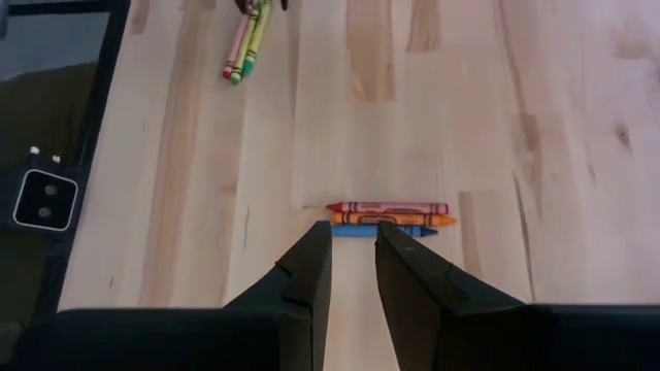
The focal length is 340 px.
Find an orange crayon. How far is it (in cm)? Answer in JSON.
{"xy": [342, 217], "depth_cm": 25.6}
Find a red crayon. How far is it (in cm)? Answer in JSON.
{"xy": [397, 207], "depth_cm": 25.4}
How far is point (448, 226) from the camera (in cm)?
25.1
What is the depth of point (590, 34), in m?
0.283
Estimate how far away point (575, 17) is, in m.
0.289
